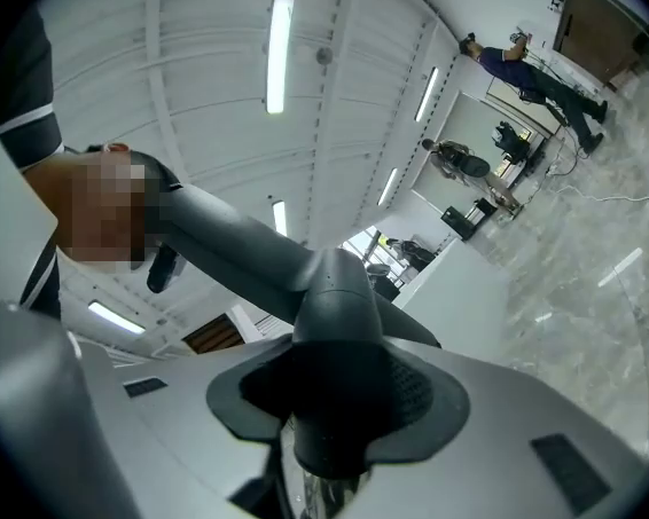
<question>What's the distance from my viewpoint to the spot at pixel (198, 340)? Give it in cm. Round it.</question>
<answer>362</answer>
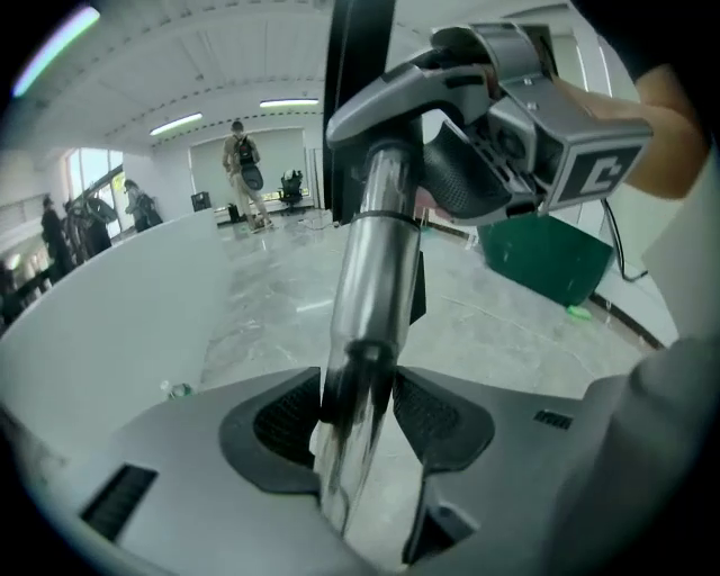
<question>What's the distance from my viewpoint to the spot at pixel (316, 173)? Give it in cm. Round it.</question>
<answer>441</answer>
